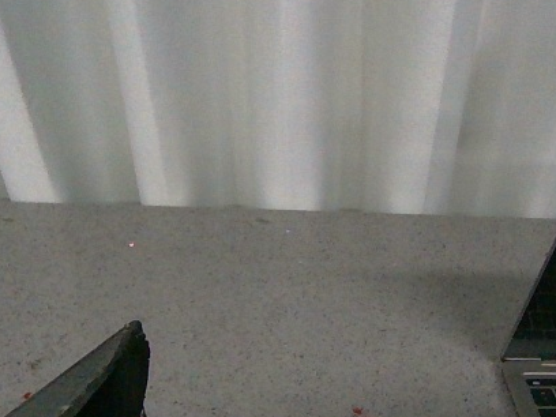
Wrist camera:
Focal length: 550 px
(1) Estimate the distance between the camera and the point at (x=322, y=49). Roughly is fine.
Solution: It's about 0.55 meters away.
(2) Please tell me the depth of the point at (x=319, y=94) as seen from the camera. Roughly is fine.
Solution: 0.57 meters.
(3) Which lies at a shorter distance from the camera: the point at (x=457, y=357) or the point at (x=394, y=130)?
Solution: The point at (x=457, y=357) is the nearer one.
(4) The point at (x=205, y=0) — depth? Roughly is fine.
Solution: Looks like 0.55 meters.
